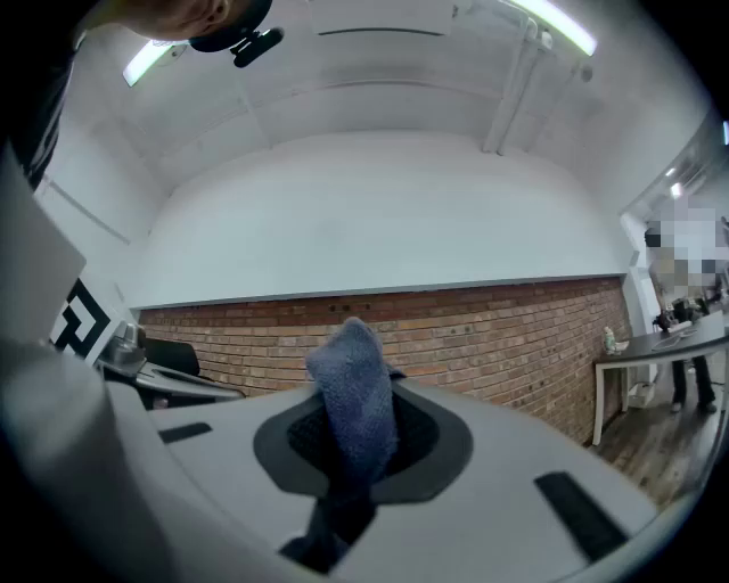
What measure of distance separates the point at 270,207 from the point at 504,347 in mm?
1705

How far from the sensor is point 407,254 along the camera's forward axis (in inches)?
34.02

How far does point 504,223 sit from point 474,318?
26.34 inches

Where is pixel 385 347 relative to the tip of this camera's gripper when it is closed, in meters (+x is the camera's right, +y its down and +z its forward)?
(0.104, 0.242, 0.752)

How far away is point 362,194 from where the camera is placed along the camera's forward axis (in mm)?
1015

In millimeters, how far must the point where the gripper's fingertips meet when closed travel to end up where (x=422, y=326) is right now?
845

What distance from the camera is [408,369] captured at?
0.813 meters

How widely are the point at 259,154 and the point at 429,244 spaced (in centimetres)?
188.5

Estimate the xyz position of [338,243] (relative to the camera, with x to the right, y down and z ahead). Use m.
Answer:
(-0.150, -0.257, 0.902)

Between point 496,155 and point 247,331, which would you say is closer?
point 247,331

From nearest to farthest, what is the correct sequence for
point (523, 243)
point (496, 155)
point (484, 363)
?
point (484, 363)
point (523, 243)
point (496, 155)

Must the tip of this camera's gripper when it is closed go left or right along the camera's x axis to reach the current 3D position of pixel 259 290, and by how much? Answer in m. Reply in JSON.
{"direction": "left", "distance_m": 0.569}

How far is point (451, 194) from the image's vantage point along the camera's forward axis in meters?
1.003

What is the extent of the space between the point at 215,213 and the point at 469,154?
7.405 ft

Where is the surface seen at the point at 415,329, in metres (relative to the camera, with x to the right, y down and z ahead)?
(0.256, 0.206, 0.880)

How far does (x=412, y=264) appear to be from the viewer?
84.5cm

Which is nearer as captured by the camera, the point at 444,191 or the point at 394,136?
the point at 444,191

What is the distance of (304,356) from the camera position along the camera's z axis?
2.826 feet

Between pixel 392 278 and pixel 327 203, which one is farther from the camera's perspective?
pixel 327 203

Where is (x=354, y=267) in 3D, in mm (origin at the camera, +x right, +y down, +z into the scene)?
(-60, -119, 853)

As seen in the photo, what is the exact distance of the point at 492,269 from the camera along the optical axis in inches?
32.15

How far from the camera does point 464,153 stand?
3.922ft

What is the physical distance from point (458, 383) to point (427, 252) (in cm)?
70.7

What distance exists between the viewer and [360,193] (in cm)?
101.9

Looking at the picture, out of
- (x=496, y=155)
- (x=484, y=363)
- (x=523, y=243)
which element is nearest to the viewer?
(x=484, y=363)

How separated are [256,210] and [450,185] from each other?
1.372 m

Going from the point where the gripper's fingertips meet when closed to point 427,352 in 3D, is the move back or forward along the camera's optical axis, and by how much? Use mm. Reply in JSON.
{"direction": "forward", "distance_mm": 729}
